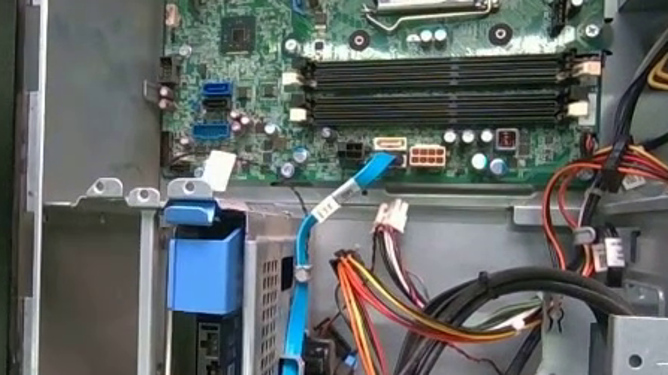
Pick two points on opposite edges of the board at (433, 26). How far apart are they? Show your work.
Actual size: about 24.3 cm
Endpoints: (166, 26), (601, 26)
Size in pixels = 601 - 166 = 435 px
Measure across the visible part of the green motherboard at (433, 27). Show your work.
Actual size: about 24.4 cm
Endpoints: (166, 27), (602, 27)
Size in pixels = 602 - 166 = 436 px
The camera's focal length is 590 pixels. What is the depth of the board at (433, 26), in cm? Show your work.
Distance from the camera = focal length * actual size / size in pixels = 590 * 24.3 / 435 = 33.0 cm
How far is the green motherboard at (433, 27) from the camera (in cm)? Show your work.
Distance from the camera = focal length * actual size / size in pixels = 590 * 24.4 / 436 = 33.0 cm
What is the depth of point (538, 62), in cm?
30.7
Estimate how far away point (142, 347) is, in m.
0.224
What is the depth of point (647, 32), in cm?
30.6
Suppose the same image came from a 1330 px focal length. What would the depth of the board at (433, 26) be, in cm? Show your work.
Distance from the camera = focal length * actual size / size in pixels = 1330 * 24.3 / 435 = 74.3 cm
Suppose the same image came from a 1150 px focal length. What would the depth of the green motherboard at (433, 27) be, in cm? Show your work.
Distance from the camera = focal length * actual size / size in pixels = 1150 * 24.4 / 436 = 64.4 cm
